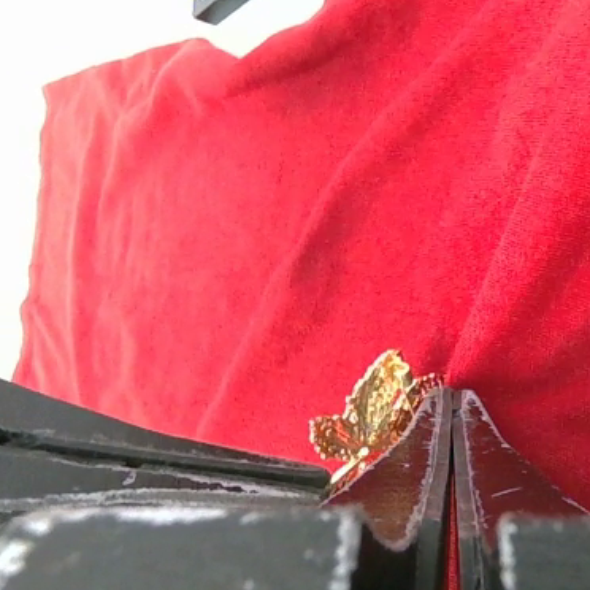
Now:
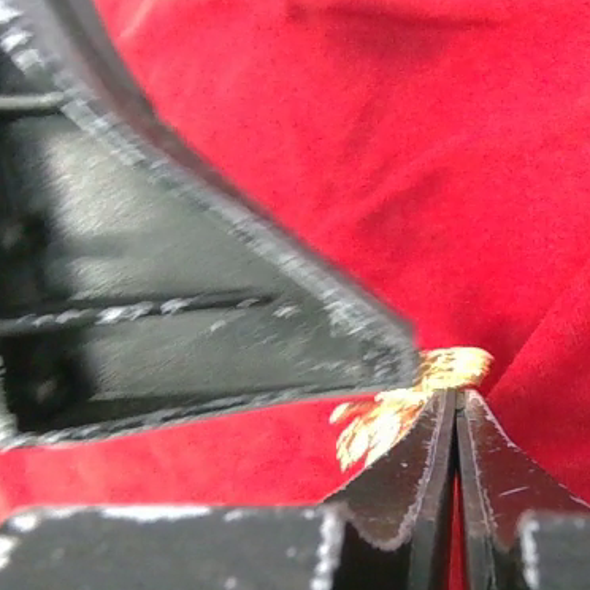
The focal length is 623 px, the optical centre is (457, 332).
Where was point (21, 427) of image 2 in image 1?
moved
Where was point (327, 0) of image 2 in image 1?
[228, 83]
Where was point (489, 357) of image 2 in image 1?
[423, 358]
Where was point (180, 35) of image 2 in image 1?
[143, 159]
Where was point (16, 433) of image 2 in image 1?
moved
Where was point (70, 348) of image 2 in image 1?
moved
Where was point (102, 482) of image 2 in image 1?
hidden
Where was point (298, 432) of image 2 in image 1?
hidden
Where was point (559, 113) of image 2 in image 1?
[425, 102]
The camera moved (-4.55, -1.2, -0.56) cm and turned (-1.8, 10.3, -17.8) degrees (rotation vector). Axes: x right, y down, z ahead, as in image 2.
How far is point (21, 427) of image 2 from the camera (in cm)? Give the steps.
Same point in image 1: it moved, so can't triangulate
Estimated depth ≈ 11.5 cm
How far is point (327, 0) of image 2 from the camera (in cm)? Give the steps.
Same point in image 1: (228, 83)
Lens distortion: small
Corrected for the turn = (228, 83) rotated by (1.8, -10.3, 17.8) degrees = (190, -42)
Parallax in x = 190 - 327 = -137 px
Pixels from centre = 190 - 457 = -267 px
Depth = (focal length × move right - pixels from centre × move ahead) / parallax = (623 × (-4.55) - (-267) × (-0.56)) / (-137) = (-2834.65 - 149.52) / (-137) = -2984.17 / (-137) = 21.8 cm
